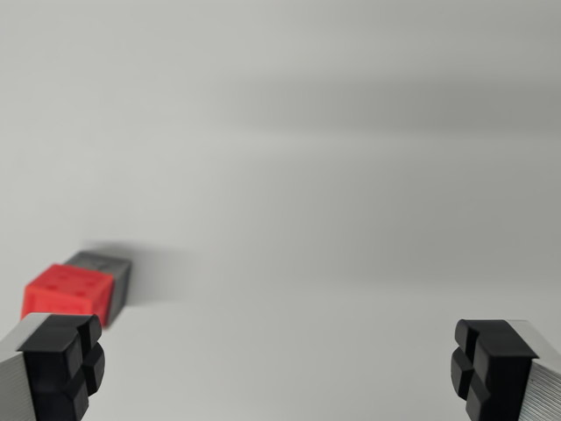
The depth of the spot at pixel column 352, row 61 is 17.1 inches.
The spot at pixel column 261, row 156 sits 17.7 inches from the camera.
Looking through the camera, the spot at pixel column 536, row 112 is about 17.8 inches away.
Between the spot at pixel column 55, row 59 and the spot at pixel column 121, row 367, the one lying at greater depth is the spot at pixel column 121, row 367.
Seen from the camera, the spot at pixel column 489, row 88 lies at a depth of 17.5 inches.
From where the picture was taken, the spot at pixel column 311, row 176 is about 18.0 inches away.
